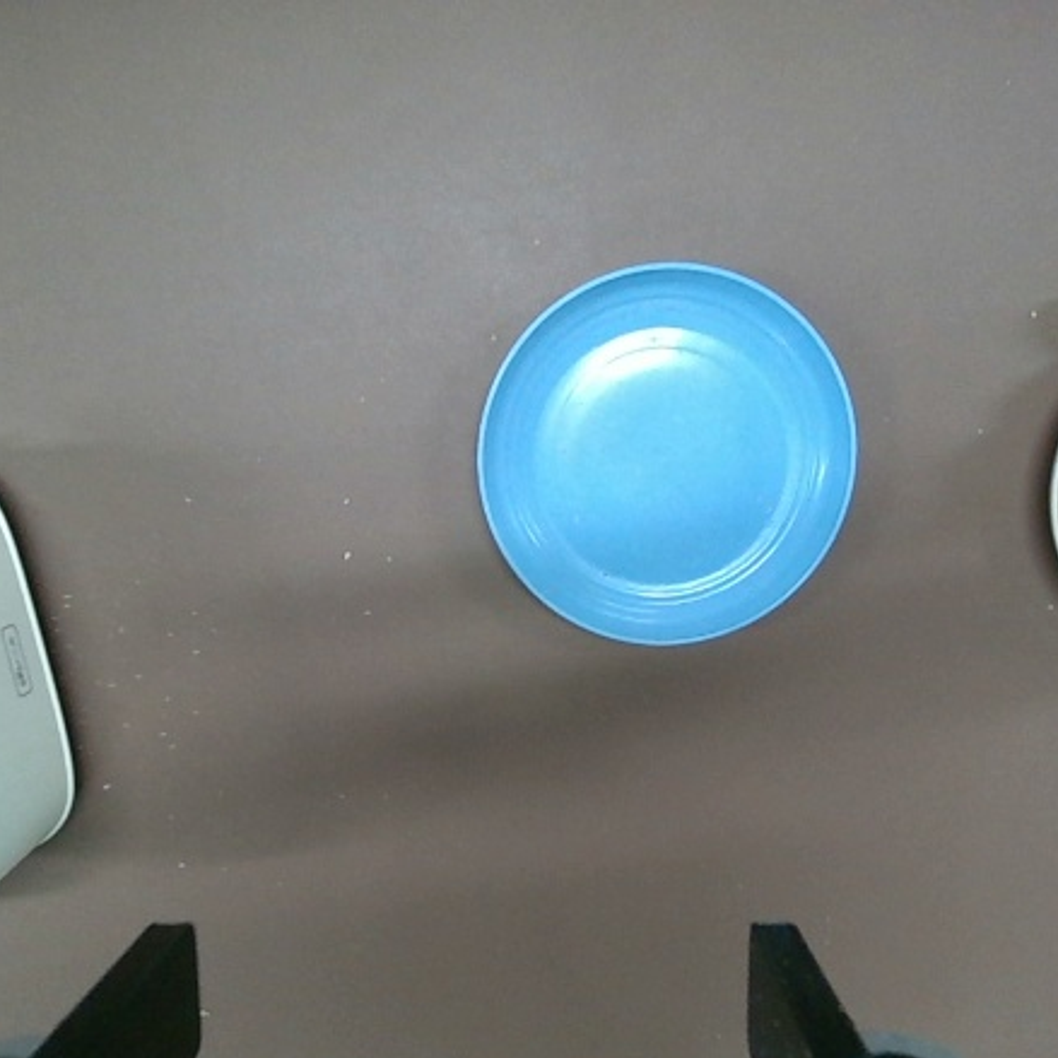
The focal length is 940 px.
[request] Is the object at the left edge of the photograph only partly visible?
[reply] Yes, it is partly visible.
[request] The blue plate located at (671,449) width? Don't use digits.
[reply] twenty centimetres
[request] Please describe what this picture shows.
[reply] The picture shows a round blue plate on a brownish-grey surface scattered with small specks, with a pale object partly visible at the left edge, a sliver of a white object at the right edge, and two dark gripper fingers at the bottom.
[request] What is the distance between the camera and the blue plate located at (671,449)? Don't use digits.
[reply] fifty centimetres
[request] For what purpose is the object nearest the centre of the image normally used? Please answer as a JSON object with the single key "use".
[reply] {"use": "holding or serving food"}
